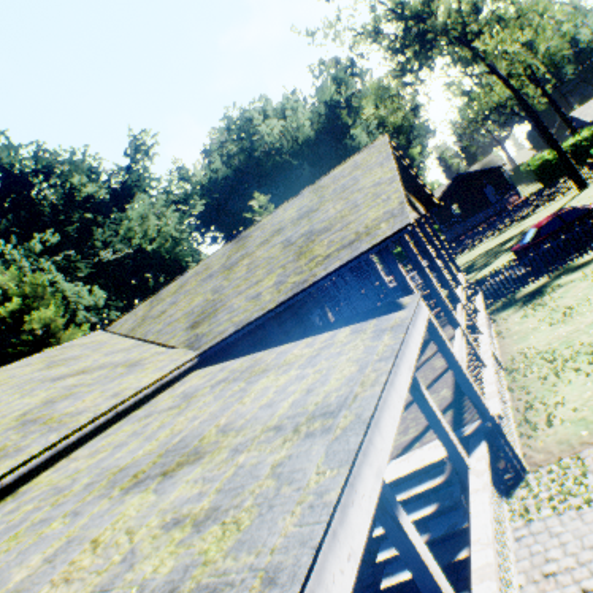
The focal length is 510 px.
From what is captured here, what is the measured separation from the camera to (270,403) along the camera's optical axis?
16.3 feet

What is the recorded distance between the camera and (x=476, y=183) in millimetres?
65560

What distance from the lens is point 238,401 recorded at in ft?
18.1

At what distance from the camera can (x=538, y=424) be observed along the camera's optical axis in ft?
31.4

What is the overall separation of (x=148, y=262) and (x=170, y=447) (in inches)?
1625

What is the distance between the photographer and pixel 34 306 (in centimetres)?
3208

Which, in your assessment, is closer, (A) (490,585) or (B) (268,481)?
(B) (268,481)

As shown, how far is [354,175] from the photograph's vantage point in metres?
11.6

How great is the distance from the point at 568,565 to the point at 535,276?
14.3 m

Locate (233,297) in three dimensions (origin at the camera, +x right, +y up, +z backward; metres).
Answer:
(-1.24, 0.02, -10.26)

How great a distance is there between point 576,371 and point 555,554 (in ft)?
16.6

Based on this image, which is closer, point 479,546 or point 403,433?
point 479,546

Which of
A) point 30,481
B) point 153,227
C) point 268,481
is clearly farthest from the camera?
point 153,227

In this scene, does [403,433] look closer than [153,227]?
Yes

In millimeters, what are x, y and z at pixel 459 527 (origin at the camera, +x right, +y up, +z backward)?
(2289, -3200, -7282)

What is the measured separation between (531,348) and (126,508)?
12.0 metres

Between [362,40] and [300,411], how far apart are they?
118 ft

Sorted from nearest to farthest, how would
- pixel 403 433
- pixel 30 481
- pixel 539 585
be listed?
pixel 30 481, pixel 539 585, pixel 403 433

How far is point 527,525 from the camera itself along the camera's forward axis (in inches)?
286

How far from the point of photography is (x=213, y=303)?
10858 mm

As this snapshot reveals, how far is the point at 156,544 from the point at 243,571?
0.85 m

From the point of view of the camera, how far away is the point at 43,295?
32929 mm

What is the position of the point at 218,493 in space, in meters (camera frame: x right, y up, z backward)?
(-0.49, -1.24, -3.36)
